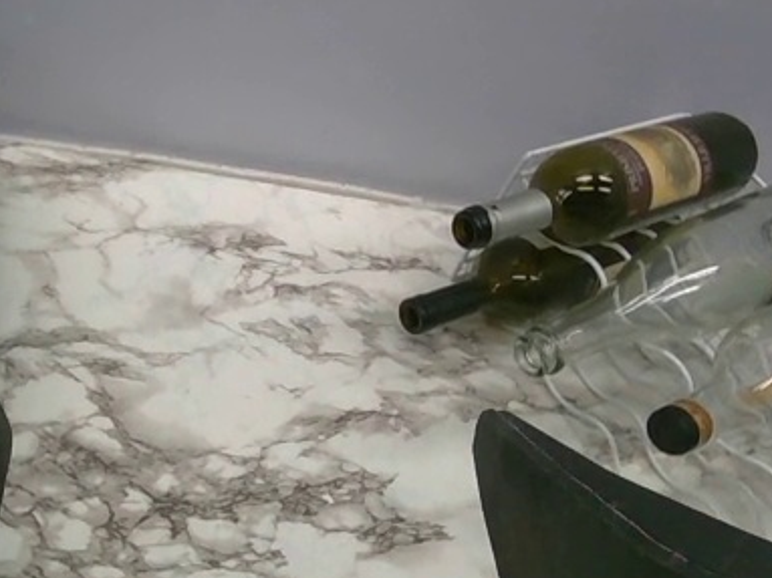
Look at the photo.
Does the TCP fall short of the black cap located at (x=676, y=429) after 110 millimeters along its heading? Answer yes or no.
=> yes
Relative to my fingertips, how far to the side is the black cap located at (x=676, y=429)?
=> right: 238 millimeters
